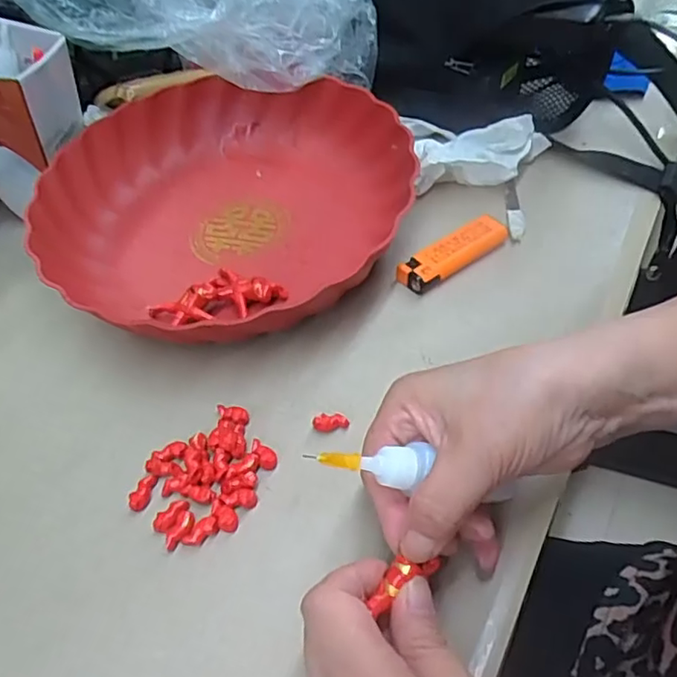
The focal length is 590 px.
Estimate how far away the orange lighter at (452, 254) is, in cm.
38.4
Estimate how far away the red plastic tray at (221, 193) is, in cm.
40.9
